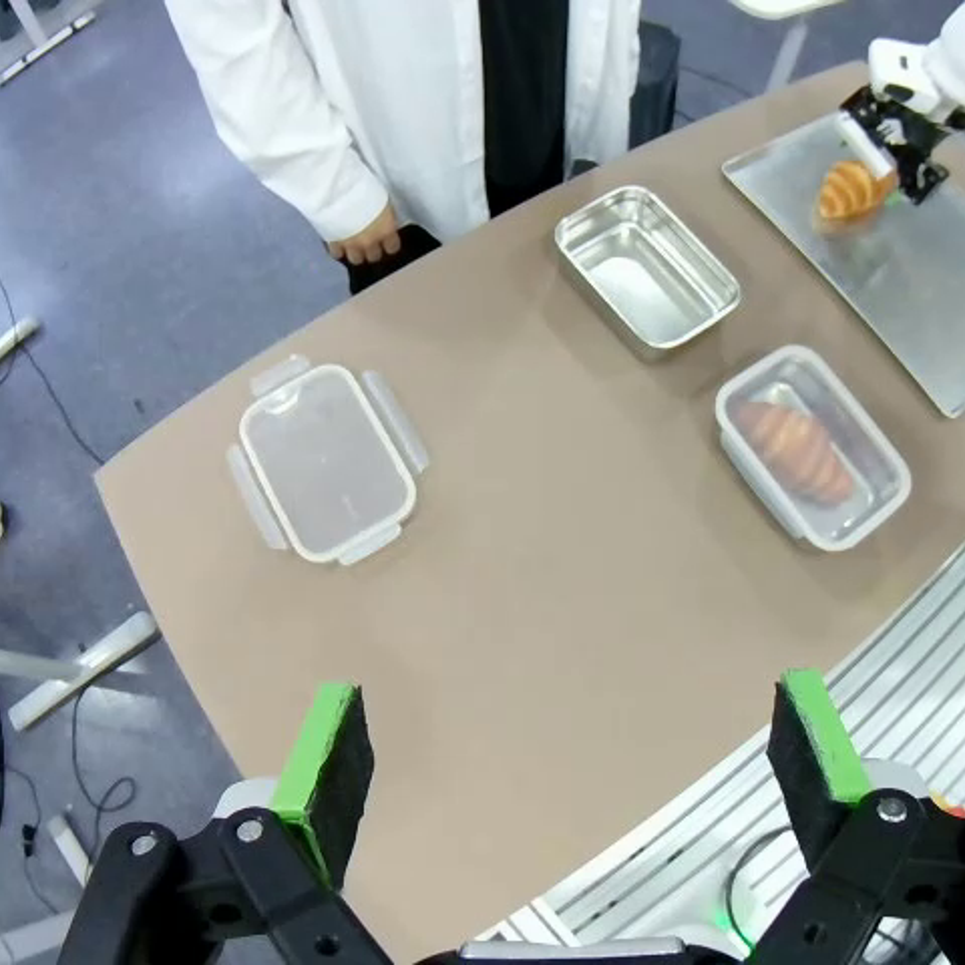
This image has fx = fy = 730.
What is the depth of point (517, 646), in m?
0.646
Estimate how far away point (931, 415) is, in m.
0.747
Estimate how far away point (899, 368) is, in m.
0.762
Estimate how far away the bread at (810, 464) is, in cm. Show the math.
Physical size ≈ 12.9 cm
Edges: (760, 402), (839, 501)
Apparent size = √((839 - 760)² + (501 - 402)²) = 127 px
Distance = focal length × physical size / apparent size = 730 × 12.9 / 127 = 74.1 cm
